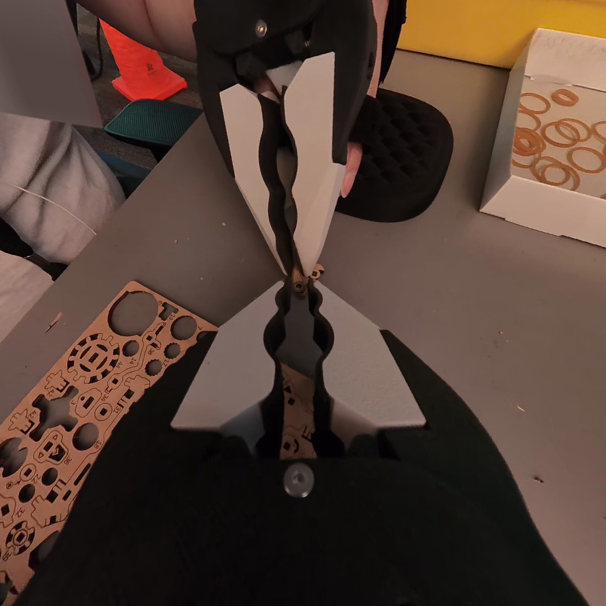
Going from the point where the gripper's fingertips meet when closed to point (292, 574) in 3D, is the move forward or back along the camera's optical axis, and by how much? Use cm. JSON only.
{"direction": "back", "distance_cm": 11.4}

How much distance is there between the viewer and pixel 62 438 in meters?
0.14

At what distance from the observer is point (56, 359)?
15.8 centimetres

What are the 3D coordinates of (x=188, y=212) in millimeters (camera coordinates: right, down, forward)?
(-90, -71, 199)

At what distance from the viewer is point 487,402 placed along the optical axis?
0.477ft

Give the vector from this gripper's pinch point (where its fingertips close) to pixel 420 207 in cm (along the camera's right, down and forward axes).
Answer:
(8.9, -5.8, 3.5)

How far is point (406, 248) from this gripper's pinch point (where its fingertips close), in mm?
87

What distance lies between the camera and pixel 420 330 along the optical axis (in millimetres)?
162

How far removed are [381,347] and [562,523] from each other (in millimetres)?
141

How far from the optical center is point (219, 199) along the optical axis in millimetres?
204

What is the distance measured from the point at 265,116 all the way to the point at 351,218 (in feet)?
0.30

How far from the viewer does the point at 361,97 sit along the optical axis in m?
0.11

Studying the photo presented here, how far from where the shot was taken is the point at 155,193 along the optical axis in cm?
20.7

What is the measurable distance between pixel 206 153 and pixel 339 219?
135 millimetres

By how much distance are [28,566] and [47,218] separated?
0.855 feet

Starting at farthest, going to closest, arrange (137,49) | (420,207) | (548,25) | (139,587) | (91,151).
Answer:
(137,49), (91,151), (548,25), (420,207), (139,587)

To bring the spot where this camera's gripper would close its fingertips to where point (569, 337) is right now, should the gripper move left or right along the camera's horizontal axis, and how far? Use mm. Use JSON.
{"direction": "right", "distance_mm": 168}

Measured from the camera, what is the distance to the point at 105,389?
0.15 m

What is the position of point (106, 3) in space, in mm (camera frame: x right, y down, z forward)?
(-194, -296, 252)

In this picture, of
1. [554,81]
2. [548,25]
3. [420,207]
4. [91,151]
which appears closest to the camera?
[420,207]

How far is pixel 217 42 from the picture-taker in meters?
0.12

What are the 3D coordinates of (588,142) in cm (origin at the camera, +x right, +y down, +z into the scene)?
(24.5, -13.8, 21.8)

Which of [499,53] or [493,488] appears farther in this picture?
[499,53]

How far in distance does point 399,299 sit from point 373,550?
0.14m

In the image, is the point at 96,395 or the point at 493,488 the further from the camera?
the point at 96,395

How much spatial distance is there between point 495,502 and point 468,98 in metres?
0.33

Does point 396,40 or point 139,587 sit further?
point 396,40
